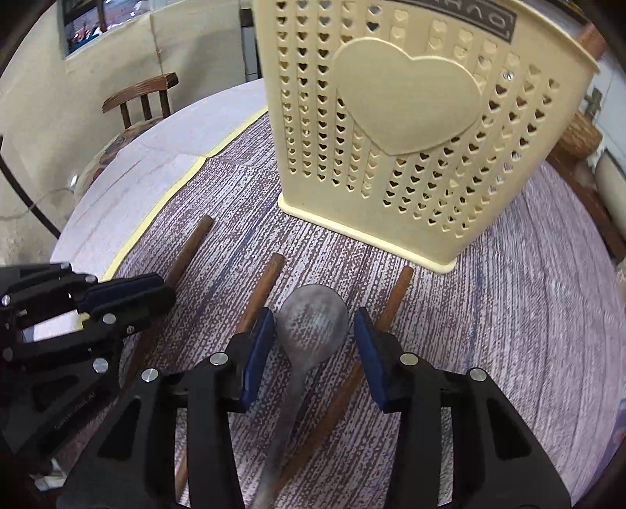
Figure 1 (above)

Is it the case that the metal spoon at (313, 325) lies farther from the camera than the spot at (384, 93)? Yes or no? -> yes
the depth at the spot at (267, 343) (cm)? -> 9.8 centimetres
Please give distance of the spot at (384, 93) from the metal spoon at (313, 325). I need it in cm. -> 11.1 centimetres
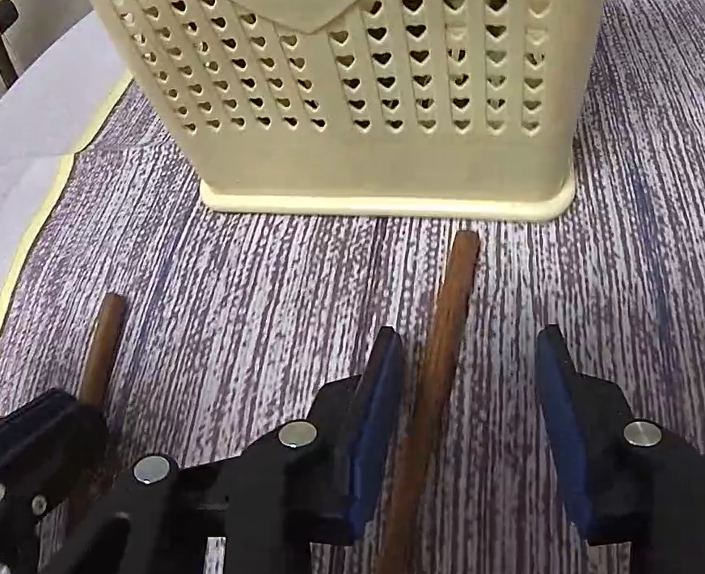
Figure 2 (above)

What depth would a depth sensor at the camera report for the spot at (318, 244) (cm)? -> 15.7 centimetres
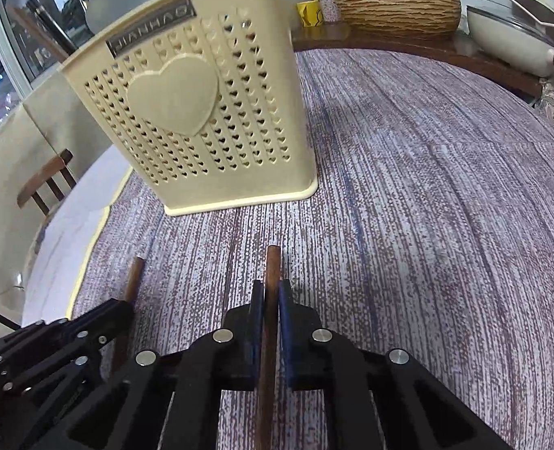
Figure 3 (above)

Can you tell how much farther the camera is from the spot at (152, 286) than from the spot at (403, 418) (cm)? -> 11.9 centimetres
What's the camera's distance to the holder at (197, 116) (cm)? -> 12.6 centimetres
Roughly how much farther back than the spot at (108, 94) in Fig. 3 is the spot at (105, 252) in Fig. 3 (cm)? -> 8.8 centimetres
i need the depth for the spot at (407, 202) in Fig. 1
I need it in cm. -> 11.5 centimetres
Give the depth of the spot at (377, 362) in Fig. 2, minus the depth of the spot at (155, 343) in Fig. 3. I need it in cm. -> -2.6 centimetres
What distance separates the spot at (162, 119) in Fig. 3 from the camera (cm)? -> 12.6 centimetres
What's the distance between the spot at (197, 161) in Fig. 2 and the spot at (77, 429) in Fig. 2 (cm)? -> 9.4 centimetres
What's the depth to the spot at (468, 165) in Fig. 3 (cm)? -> 16.1 centimetres
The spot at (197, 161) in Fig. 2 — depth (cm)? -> 15.8 centimetres
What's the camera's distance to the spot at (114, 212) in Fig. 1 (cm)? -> 16.6 centimetres
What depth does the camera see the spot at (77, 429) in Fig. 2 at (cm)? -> 12.6 centimetres
